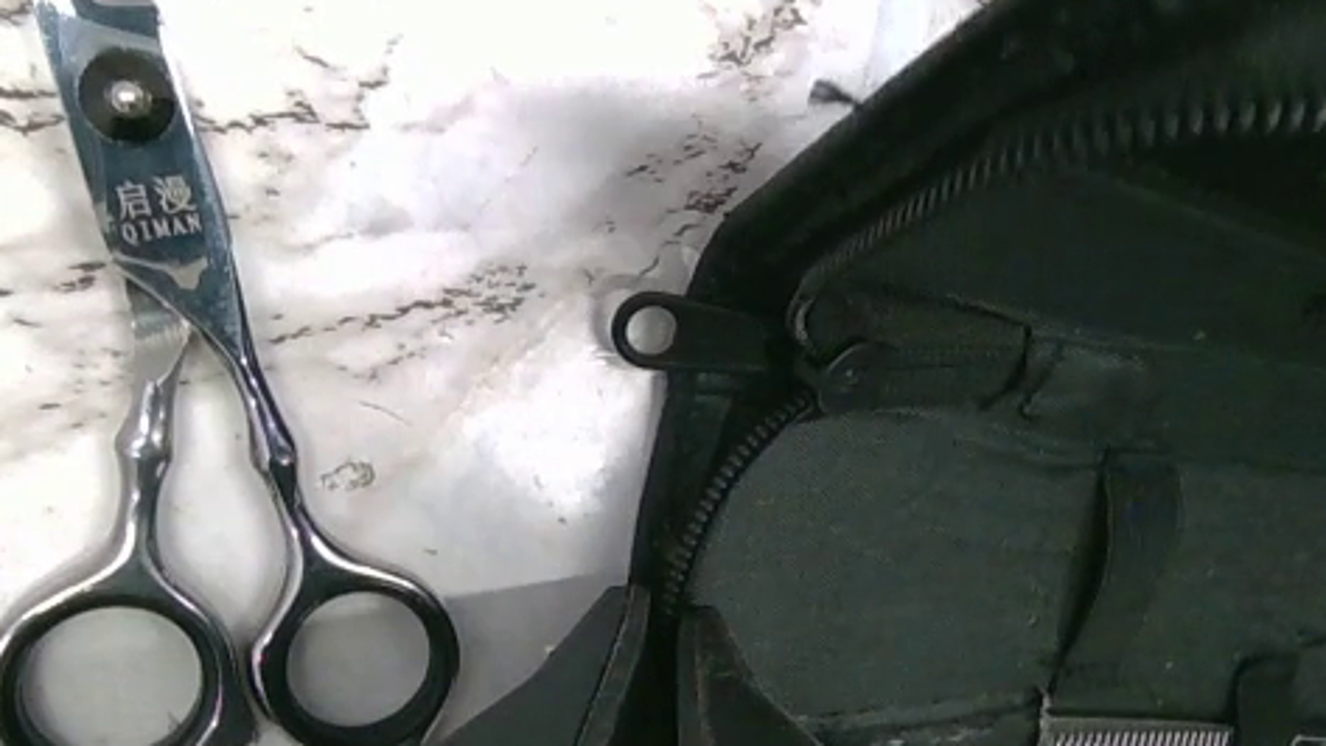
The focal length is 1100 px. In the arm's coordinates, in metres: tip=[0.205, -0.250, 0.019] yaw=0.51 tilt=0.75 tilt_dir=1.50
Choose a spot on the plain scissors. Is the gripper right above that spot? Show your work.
Plain scissors: pixel (138, 144)
Spot straight below the gripper: (642, 621)
Gap right in the picture ≈ -0.056 m
Gap up in the picture ≈ 0.062 m
Picture right, in the arm's axes = (cos(yaw), sin(yaw)) = (cos(0.51), sin(0.51)) = (0.873, 0.488)
Picture up, in the arm's axes = (-sin(yaw), cos(yaw)) = (-0.488, 0.873)
Move = gap right * picture right + gap up * picture up = -0.056 * (0.873, 0.488) + 0.062 * (-0.488, 0.873) = (-0.079, 0.027) m
Target = tip + move = (0.205, -0.250) + (-0.079, 0.027) = (0.126, -0.223) m
Distance to move = sqrt((-0.079)^2 + 0.027^2) = 0.083 m
Lined up (within 0.02 m)? 0.083 >= 0.02, so no
